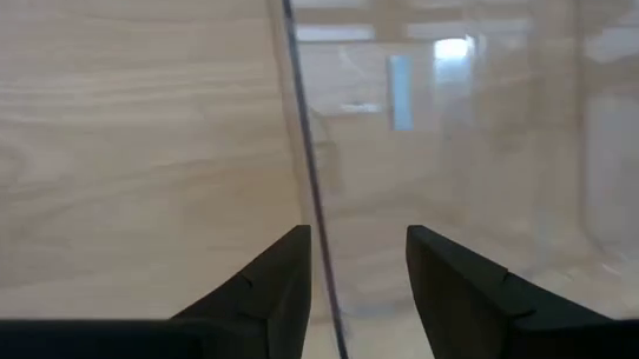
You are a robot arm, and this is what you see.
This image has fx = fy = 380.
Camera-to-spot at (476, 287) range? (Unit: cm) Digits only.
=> 6.9
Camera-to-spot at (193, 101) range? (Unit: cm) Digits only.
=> 18.9
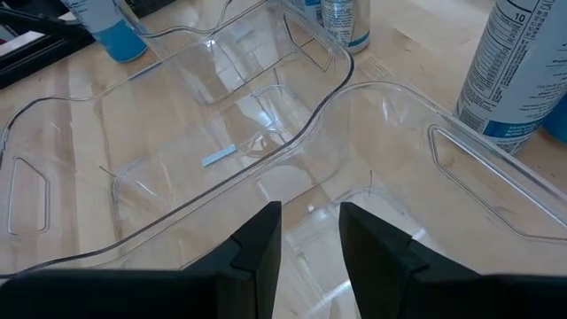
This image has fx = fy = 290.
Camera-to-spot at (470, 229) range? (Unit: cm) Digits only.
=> 21.2
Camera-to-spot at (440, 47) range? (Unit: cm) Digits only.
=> 31.6
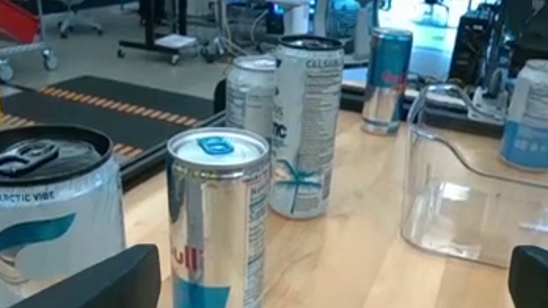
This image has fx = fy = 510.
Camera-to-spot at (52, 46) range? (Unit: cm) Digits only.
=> 462.0
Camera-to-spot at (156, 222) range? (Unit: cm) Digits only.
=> 45.7
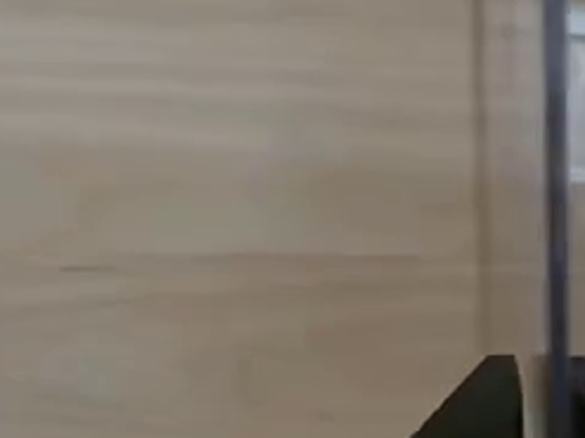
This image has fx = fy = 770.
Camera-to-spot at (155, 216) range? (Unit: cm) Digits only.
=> 17.1
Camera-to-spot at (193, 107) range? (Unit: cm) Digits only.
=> 16.7
